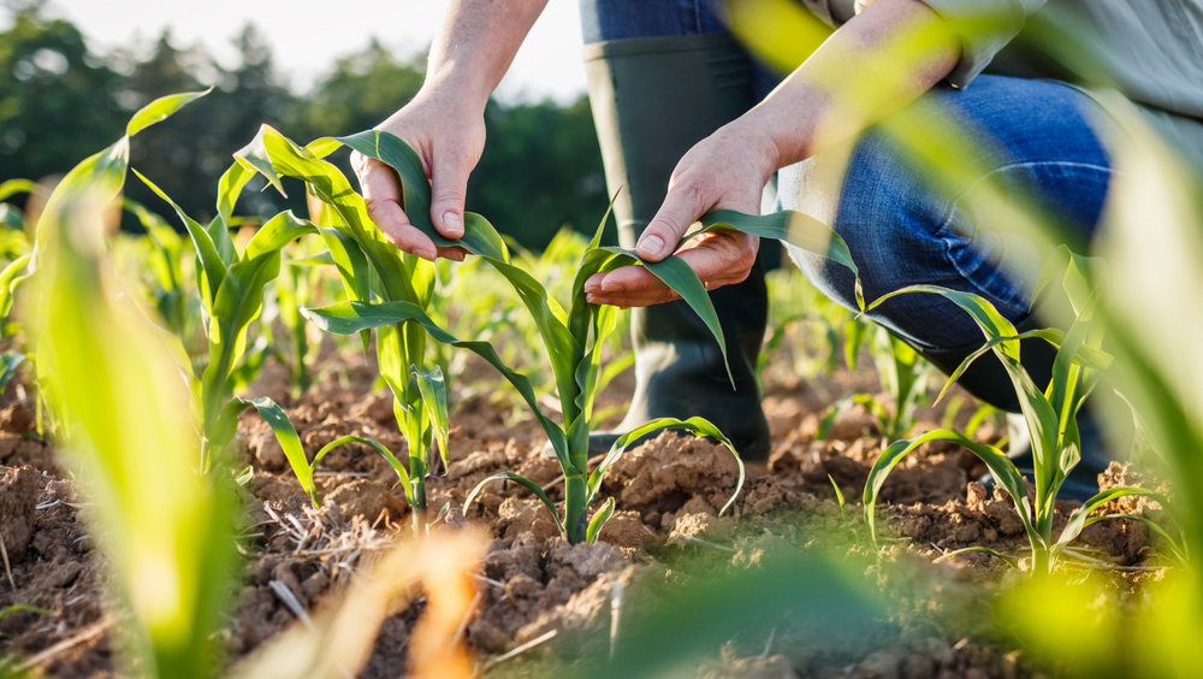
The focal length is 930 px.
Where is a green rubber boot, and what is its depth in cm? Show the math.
Location: (643, 167)
Edge pixels: (653, 37), (747, 460)
Size in the image = √((747 − 653)² + (460 − 37)²) = 433 px
Actual size ≈ 41.3 cm
Distance = focal length × actual size ÷ size in the image = 930 × 41.3 ÷ 433 = 88.7 cm
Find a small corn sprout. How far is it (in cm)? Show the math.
Location: (562, 324)
Edge pixels: (312, 310), (721, 343)
Size in the image = √((721 − 312)² + (343 − 310)²) = 410 px
Actual size ≈ 26.0 cm
Distance = focal length × actual size ÷ size in the image = 930 × 26.0 ÷ 410 = 59.0 cm
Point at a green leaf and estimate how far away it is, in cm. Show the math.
Location: (412, 312)
Edge pixels: (303, 307), (566, 440)
Size in the image = √((566 − 303)² + (440 − 307)²) = 295 px
Actual size ≈ 17.9 cm
Distance = focal length × actual size ÷ size in the image = 930 × 17.9 ÷ 295 = 56.4 cm
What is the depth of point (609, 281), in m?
0.567
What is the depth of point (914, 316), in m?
0.806
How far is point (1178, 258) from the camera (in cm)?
34.9
